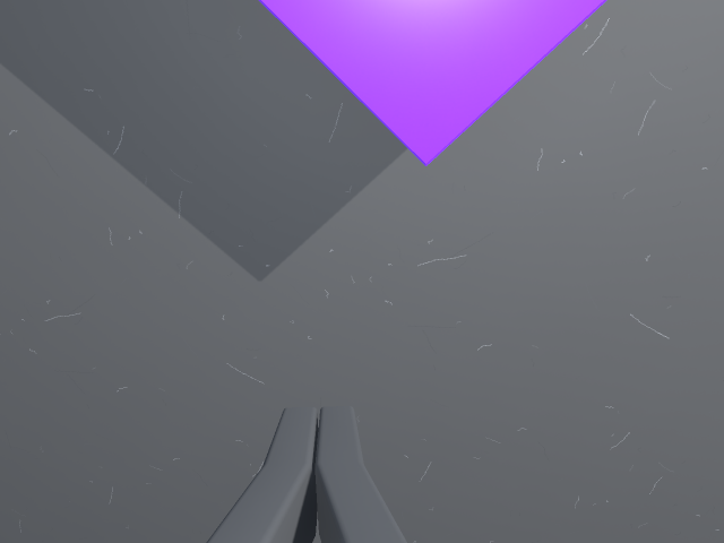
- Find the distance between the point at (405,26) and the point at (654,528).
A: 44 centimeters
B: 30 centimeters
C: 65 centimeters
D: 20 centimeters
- B
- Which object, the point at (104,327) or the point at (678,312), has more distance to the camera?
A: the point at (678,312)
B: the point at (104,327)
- B
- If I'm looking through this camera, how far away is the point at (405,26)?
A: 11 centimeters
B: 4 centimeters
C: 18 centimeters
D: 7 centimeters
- C
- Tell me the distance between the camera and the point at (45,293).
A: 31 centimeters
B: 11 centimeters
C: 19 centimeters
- A
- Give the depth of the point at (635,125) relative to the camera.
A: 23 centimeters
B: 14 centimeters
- A
